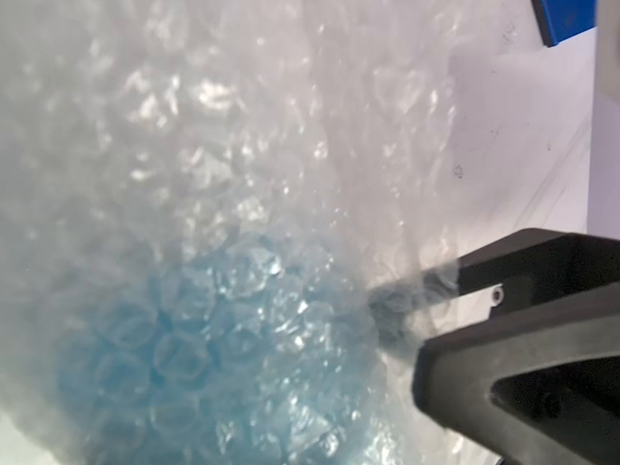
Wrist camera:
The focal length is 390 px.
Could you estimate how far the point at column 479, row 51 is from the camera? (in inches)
About 11.9 in
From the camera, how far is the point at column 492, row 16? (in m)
About 0.315 m
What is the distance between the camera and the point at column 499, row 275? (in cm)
About 13.0 cm
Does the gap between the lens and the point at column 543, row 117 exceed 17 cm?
Yes
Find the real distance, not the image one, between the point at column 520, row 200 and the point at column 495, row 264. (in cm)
About 28.4 cm
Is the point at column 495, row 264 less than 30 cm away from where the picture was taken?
Yes
